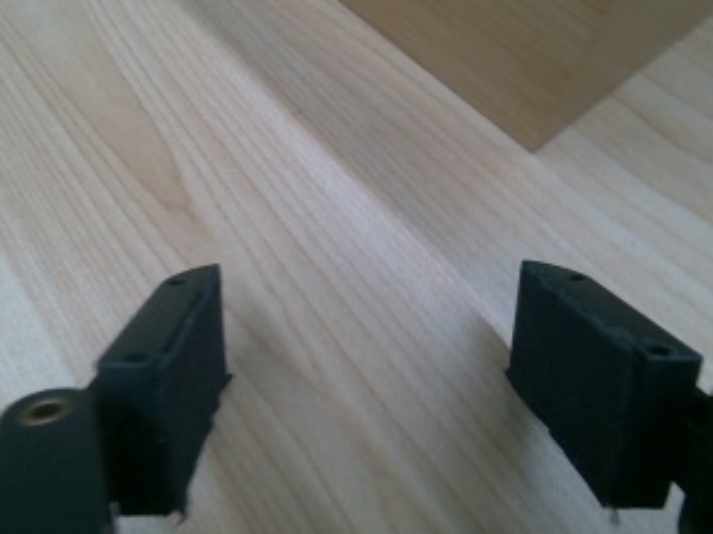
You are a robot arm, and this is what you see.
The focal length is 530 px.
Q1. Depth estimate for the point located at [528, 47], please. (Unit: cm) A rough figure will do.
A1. 12 cm

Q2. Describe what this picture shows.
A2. A close view of a pale wood-grain surface, with two black gripper fingers at the lower left and right and part of a light brown, straight-edged object at the top right.

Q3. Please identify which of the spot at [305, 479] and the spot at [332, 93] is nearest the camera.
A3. The spot at [305, 479]

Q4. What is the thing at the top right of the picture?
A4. It is a light brown object with a flat side and a sharp corner, possibly a wooden block or a box, only partly in view.

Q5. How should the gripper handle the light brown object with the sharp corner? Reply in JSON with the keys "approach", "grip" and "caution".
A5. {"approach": "move towards it until more of it is in view", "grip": "close on two opposite flat sides if it fits between the fingers", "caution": "check that it is loose before lifting, and avoid gripping by the corner"}

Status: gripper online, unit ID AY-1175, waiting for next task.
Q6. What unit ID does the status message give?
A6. The unit ID is AY-1175.

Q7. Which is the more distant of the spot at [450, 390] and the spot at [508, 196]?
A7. The spot at [508, 196]

